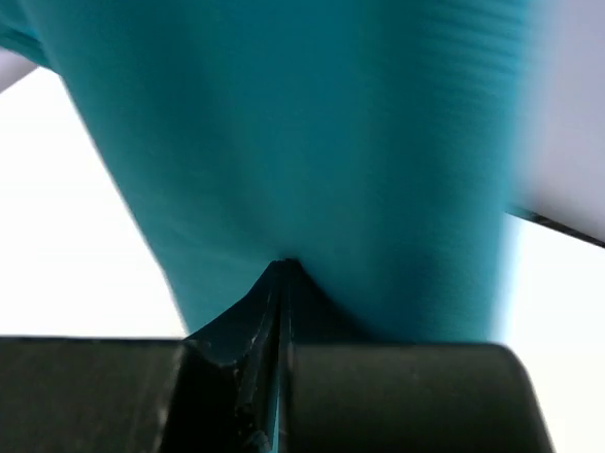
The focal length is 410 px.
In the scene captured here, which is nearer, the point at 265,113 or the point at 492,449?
the point at 492,449

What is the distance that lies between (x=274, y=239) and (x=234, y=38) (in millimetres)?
64

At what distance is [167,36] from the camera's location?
0.379ft

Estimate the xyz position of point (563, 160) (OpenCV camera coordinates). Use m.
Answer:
(0.334, -0.085, 0.514)

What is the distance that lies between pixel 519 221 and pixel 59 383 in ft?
2.053

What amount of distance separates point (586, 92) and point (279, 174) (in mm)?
468

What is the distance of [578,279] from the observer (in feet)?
1.688

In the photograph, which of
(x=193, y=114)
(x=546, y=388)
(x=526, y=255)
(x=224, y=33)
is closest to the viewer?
(x=224, y=33)

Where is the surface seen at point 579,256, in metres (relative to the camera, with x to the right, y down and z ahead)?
(0.371, 0.041, 0.536)

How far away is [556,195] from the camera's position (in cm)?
55.9

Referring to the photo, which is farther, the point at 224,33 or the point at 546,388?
the point at 546,388

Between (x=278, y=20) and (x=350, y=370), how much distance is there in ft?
0.298

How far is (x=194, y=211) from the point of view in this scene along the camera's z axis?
0.149 meters

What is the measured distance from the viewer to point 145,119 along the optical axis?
13.5 cm

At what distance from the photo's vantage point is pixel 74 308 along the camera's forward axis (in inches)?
17.92

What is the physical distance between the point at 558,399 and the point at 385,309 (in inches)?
17.11

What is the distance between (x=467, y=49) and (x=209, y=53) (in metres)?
0.069

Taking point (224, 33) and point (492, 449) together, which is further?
point (224, 33)

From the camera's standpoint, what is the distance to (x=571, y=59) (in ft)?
1.388

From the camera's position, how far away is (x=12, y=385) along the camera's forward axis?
1.23 inches

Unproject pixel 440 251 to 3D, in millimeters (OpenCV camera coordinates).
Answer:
(34, 6, 98)

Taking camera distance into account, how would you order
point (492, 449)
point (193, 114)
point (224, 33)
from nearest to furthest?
point (492, 449), point (224, 33), point (193, 114)

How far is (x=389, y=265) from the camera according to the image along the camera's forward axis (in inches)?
4.15
